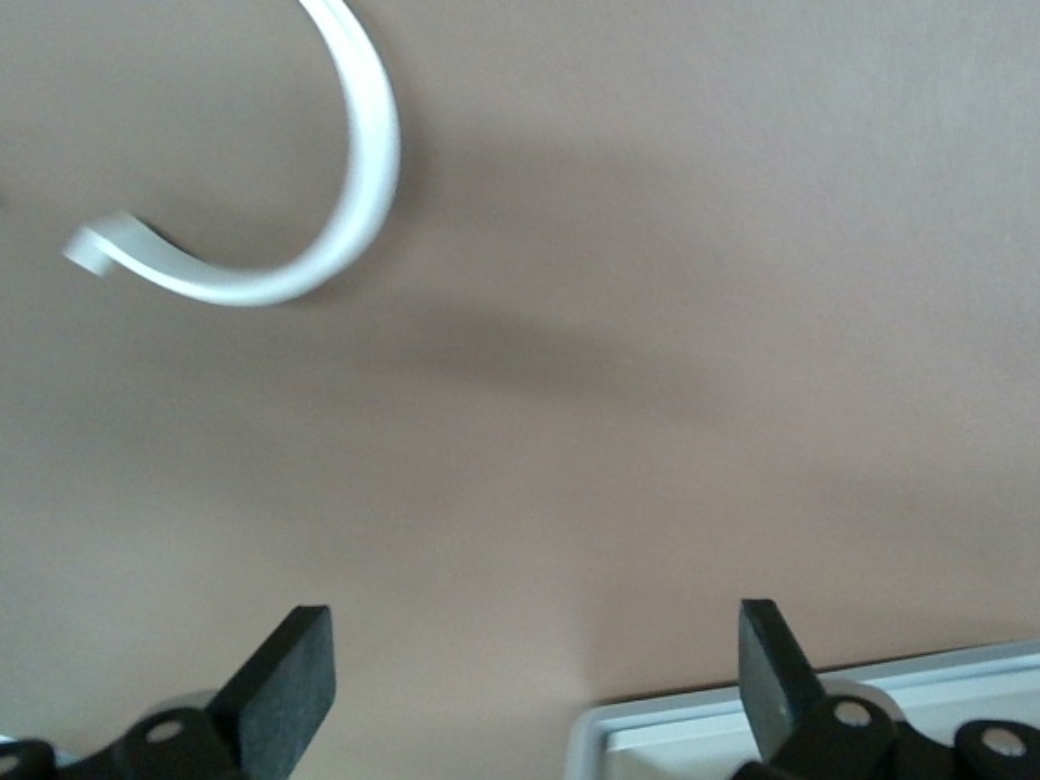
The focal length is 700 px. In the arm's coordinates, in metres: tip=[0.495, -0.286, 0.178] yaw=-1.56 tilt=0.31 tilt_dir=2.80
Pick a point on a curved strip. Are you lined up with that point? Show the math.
Curved strip: at (374, 157)
Where the gripper would land: (603, 343)
Offset right in the picture ≈ -0.099 m
Offset up in the picture ≈ 0.086 m
Picture right, in the arm's axes = (cos(yaw), sin(yaw)) = (cos(-1.56), sin(-1.56)) = (0.011, -1.000)
Picture up, in the arm's axes = (-sin(yaw), cos(yaw)) = (1.000, 0.011)
Move = offset right * picture right + offset up * picture up = -0.099 * (0.011, -1.000) + 0.086 * (1.000, 0.011) = (0.085, 0.100) m
Goal = tip + move = (0.495, -0.286) + (0.085, 0.100) = (0.580, -0.186) m
Length of the move = sqrt(0.085^2 + 0.100^2) = 0.131 m
Lined up (within 0.02 m)? 0.131 >= 0.02, so no
